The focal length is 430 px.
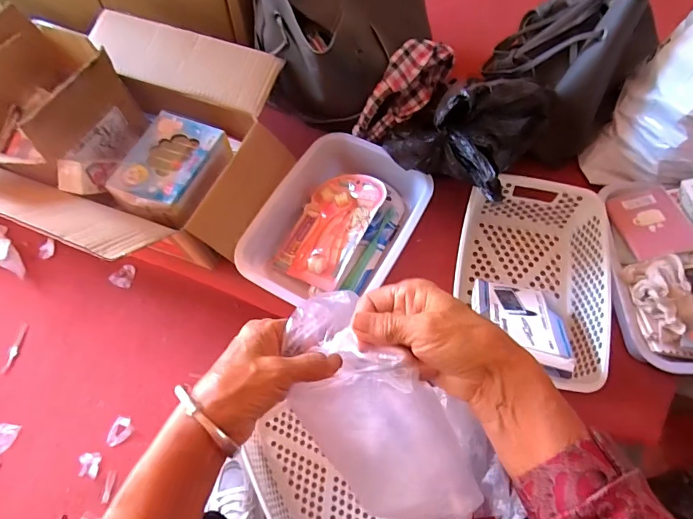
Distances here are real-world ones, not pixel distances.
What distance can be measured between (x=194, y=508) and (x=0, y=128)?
2.177ft

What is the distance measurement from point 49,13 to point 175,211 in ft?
1.983

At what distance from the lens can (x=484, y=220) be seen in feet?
2.284

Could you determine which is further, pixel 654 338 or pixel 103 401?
pixel 103 401

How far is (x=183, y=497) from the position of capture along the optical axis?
0.878ft

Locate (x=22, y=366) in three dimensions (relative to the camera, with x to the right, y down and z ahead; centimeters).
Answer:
(-60.3, 20.0, 84.1)

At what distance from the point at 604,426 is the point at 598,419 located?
0.014 meters

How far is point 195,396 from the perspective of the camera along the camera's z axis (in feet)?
0.933

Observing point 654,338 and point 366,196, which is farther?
point 366,196

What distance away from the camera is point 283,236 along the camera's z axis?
702 mm

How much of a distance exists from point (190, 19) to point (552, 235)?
0.833m

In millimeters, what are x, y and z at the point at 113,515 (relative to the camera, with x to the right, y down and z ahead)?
(-134, 149, 258)

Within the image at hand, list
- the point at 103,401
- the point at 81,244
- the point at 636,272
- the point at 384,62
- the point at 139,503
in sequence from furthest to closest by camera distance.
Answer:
the point at 103,401 > the point at 384,62 > the point at 636,272 > the point at 81,244 > the point at 139,503

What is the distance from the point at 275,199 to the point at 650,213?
55.6 centimetres

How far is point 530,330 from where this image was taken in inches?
20.40

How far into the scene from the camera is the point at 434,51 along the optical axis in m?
0.678

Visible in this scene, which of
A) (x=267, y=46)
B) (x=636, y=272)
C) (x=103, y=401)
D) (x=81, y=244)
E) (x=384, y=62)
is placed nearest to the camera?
(x=81, y=244)

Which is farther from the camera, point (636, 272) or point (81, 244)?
point (636, 272)

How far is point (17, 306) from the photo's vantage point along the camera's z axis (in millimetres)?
874

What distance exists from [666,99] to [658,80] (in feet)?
0.120

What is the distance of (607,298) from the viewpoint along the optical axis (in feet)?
1.775

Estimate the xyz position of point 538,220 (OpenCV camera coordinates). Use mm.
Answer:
(316, -64, 679)

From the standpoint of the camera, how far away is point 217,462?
11.10 inches
